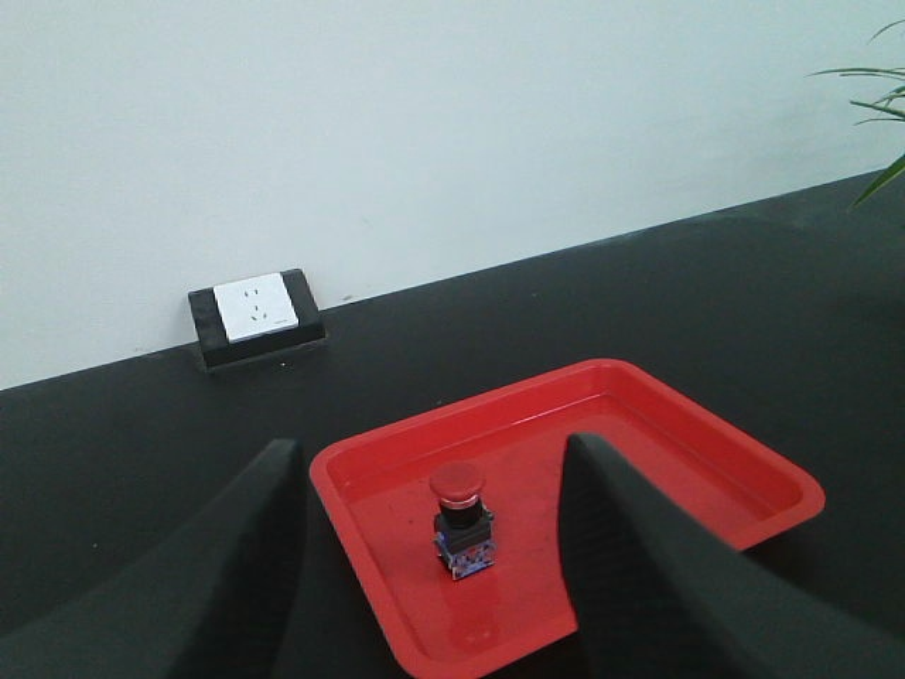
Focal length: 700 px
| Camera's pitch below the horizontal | 27° |
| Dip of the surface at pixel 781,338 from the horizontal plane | 0° |
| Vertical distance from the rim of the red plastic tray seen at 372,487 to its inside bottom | 32 mm |
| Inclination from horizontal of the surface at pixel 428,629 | 3° |
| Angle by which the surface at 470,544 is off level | 88° |
